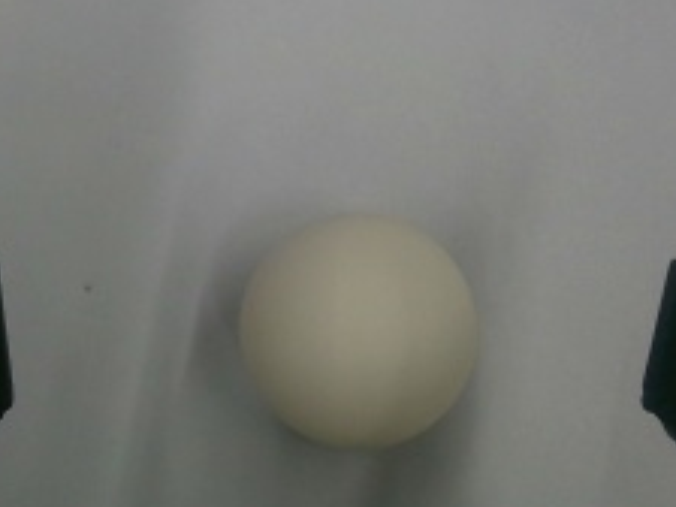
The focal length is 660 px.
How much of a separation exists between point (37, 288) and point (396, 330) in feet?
0.27

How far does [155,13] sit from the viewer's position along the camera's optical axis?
0.14 metres

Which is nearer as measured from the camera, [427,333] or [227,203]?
[427,333]

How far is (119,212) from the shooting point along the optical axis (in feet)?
0.46

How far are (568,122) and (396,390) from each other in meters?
0.08

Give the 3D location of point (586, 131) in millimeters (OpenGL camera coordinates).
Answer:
(53, 26, -147)

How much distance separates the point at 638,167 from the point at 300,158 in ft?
0.24

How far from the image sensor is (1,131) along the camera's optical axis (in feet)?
0.46

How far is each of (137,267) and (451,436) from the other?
76 millimetres

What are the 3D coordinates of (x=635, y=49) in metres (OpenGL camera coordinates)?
(0.064, 0.045, -0.149)

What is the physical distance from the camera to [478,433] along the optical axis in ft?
0.46

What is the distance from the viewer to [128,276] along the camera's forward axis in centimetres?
13.9

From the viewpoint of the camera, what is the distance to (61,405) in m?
0.14

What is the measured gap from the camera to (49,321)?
0.14m

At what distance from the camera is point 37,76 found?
0.14 meters

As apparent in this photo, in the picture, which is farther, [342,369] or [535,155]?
[535,155]

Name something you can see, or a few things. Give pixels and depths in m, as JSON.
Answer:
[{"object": "ball", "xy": [354, 327], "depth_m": 0.102}]
